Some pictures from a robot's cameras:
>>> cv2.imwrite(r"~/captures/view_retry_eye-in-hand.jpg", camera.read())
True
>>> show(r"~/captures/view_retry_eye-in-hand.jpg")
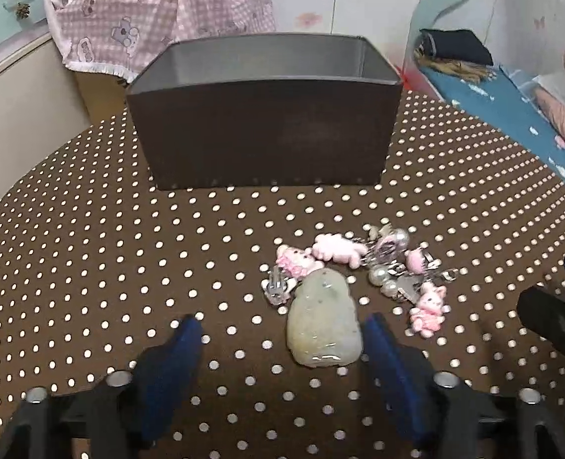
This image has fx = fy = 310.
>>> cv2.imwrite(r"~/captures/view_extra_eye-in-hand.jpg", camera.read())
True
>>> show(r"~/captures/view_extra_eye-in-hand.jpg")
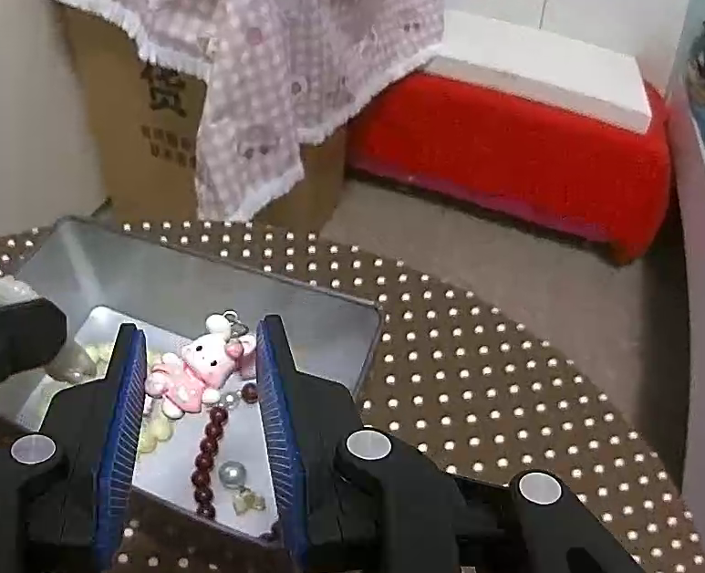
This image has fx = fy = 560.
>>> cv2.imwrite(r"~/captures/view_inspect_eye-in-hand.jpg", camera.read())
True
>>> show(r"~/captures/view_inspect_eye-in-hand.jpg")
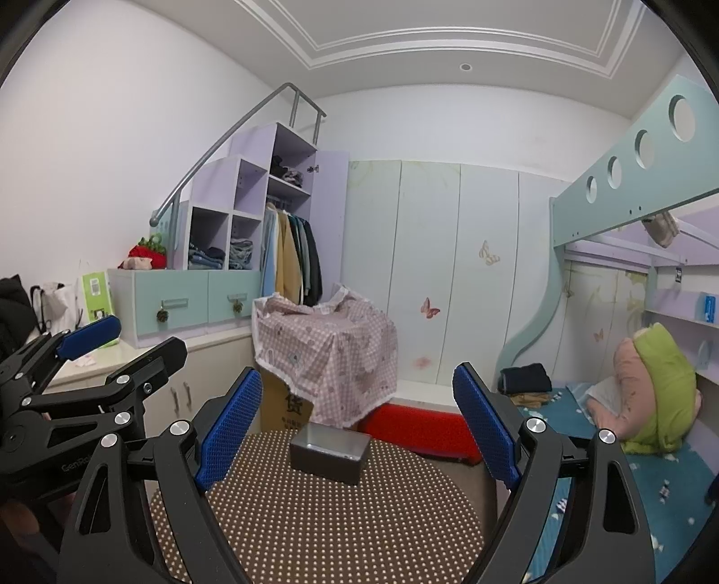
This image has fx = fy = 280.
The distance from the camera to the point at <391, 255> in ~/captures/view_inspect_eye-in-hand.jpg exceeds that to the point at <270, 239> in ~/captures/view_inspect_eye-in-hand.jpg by 34 cm.
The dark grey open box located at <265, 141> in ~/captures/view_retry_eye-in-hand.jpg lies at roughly 16 cm from the camera.
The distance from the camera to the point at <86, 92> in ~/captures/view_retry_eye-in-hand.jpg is 79 cm.
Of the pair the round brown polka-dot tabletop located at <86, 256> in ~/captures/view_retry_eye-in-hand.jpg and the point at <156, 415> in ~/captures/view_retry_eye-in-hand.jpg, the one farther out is the round brown polka-dot tabletop located at <86, 256> in ~/captures/view_retry_eye-in-hand.jpg.
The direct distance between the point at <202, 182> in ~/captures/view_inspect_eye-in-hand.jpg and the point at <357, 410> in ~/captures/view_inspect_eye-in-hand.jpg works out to 148 cm.
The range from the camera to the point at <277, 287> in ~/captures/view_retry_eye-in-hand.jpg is 13 cm.
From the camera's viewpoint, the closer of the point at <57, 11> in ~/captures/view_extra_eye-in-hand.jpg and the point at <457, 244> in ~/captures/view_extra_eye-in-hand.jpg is the point at <57, 11> in ~/captures/view_extra_eye-in-hand.jpg.
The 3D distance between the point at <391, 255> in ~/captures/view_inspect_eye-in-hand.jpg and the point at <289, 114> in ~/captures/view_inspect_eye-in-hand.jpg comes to 160 cm.
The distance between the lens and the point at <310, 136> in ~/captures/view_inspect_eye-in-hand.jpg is 194 cm.
